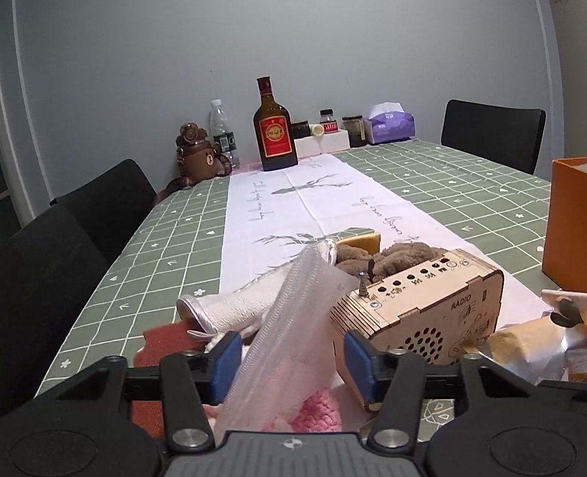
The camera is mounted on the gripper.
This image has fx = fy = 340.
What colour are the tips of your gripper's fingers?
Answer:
Blue
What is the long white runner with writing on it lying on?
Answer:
It is lying on the table with the green tiled top.
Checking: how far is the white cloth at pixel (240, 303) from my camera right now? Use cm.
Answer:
The depth is 25.8cm.
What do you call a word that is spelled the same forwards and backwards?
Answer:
A palindrome
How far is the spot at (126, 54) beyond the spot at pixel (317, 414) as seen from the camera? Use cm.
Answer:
68.9cm.
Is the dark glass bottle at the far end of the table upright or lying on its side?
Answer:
Upright
